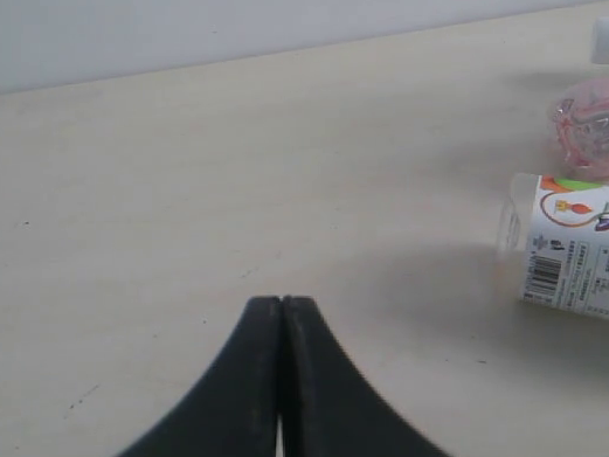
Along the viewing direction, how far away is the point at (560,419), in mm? The point at (560,419) is at a depth of 288mm.
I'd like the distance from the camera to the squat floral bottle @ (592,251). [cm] The squat floral bottle @ (592,251) has a depth from the camera of 29.4cm.
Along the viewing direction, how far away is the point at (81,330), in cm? The point at (81,330) appears at a camera distance of 36.0cm.
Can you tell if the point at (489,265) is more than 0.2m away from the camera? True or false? true
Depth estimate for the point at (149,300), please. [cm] The depth of the point at (149,300) is 37.3cm.
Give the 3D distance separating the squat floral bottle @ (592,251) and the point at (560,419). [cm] The vector from the squat floral bottle @ (592,251) to the point at (560,419) has a length of 8.1cm.
